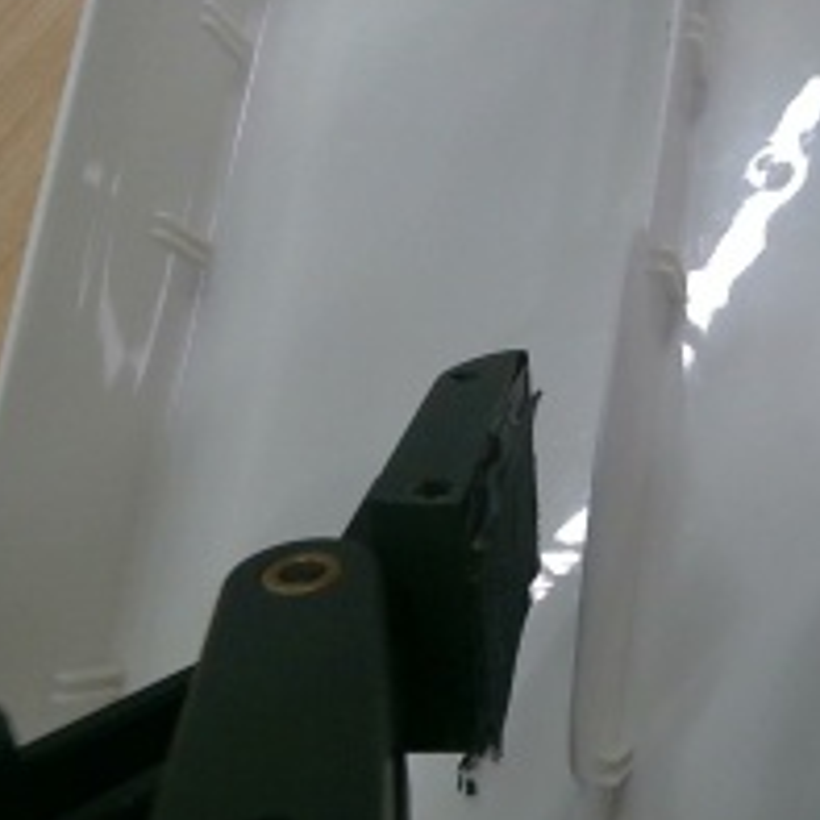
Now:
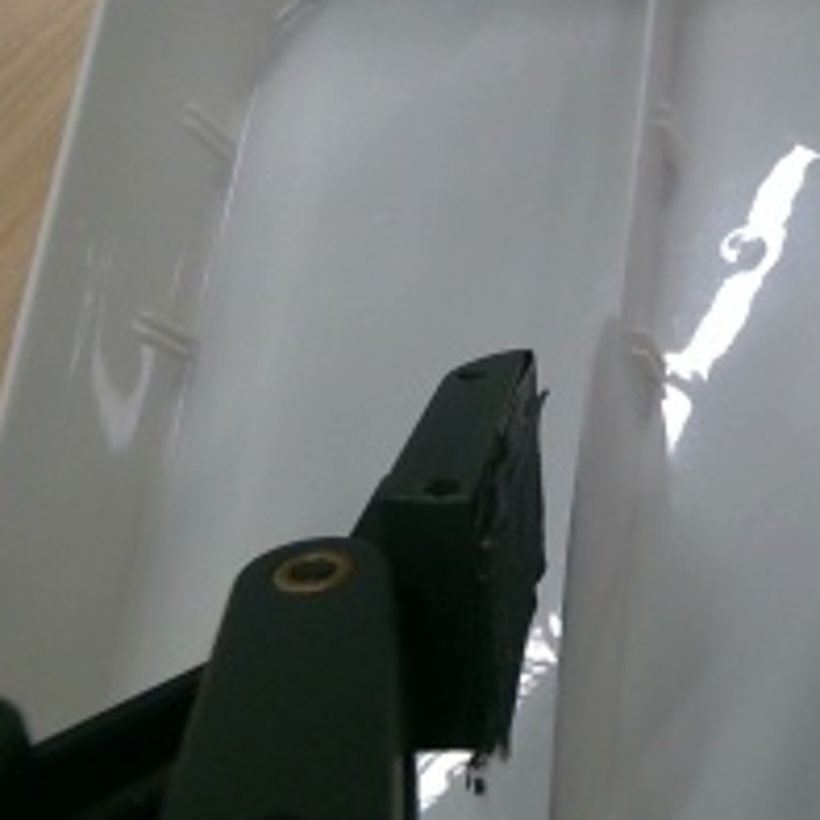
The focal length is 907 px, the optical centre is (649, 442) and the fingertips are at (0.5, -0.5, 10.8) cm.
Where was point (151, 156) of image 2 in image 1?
[168, 53]
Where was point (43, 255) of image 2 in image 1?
[52, 179]
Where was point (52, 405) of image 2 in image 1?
[58, 345]
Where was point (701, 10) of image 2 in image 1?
out of view
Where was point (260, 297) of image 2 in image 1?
[276, 210]
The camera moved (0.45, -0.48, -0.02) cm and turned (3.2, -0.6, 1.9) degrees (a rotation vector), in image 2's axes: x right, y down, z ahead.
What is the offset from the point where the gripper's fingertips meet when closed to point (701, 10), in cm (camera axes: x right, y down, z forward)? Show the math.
Match in image 1: out of view, so can't triangulate
Depth: about 16.2 cm
Right of the camera = (x - centre x) * depth / focal length = (701 - 649) * 16.2 / 907 = 0.9 cm
Down from the camera = (y - centre y) * depth / focal length = (10 - 442) * 16.2 / 907 = -7.7 cm
Offset = (right, down, depth) - fingertips = (0.9, -7.7, 16.2) - (0.5, -0.5, 10.8) = (0.4, -7.2, 5.4) cm
Between the fingers? no
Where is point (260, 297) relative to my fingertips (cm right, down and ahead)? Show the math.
Match in image 1: (276, 210)
Lens distortion: small
With the camera's turn undone = (276, 210) rotated by (-3.2, 0.6, -1.9) degrees = (285, 276)
Disparity in x = 285 - 260 = 25 px
Pixels from centre = 285 - 649 = -364 px
Depth = (focal length * move right - pixels from centre * move ahead) / disparity = (907 * 0.45 - (-364) * (-0.02)) / 25 = (408.15 - 7.28) / 25 = 400.87 / 25 = 16.0 cm
Right of the camera = (x - centre x) * depth / focal length = (260 - 649) * 16.0 / 907 = -6.9 cm
Down from the camera = (y - centre y) * depth / focal length = (297 - 442) * 16.0 / 907 = -2.6 cm
Offset = (right, down, depth) - fingertips = (-6.9, -2.6, 16.0) - (0.5, -0.5, 10.8) = (-7.4, -2.1, 5.2) cm
Between the fingers? no
